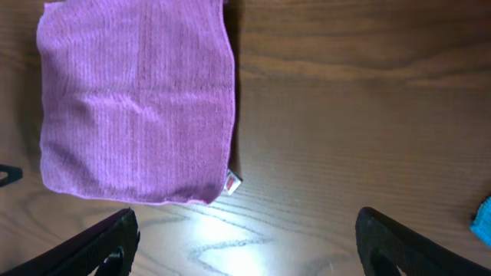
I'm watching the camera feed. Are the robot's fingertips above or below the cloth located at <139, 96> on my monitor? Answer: Below
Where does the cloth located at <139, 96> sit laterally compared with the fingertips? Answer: Left: 5.3 inches
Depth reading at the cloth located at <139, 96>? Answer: 12.6 inches
